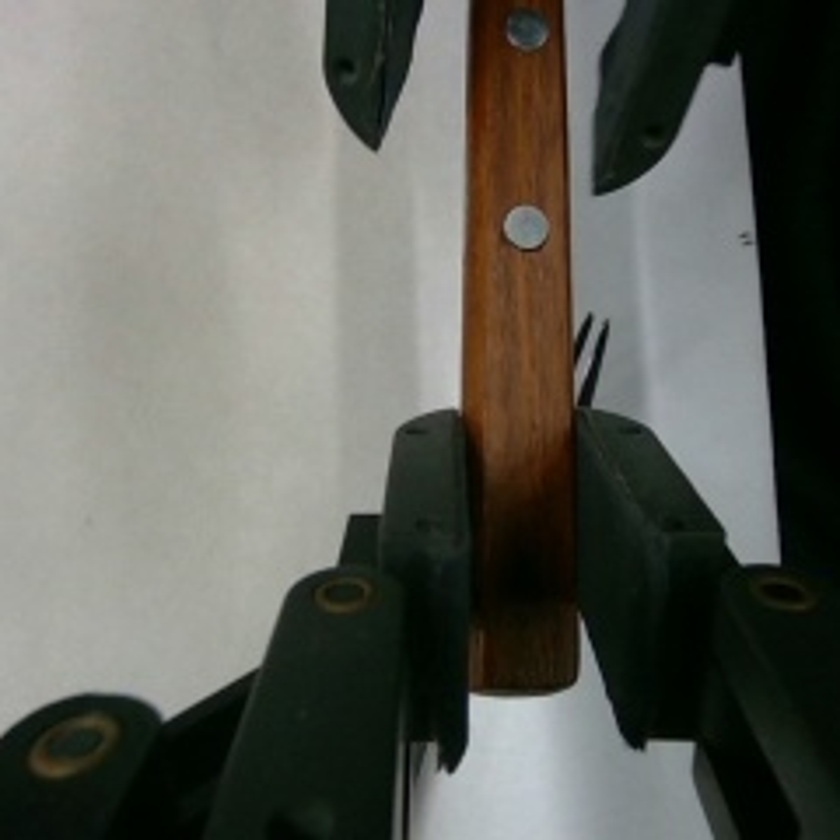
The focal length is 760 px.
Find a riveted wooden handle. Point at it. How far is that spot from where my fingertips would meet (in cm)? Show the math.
Where the fingertips would meet: pixel (519, 470), depth: about 11.4 cm
Riveted wooden handle: pixel (519, 323), depth: about 8.5 cm
Forward = object depth - fingertip depth = 8.5 - 11.4 = -2.9 cm
Right of the fingertips: about -0.2 cm
Down from the fingertips: about -1.8 cm
Distance = sqrt(forward^2 + right^2 + down^2) = sqrt((-2.9)^2 + (-0.2)^2 + (-1.8)^2) = 3.4 cm
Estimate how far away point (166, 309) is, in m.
0.162
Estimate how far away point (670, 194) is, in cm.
15.5
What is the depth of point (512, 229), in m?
0.085
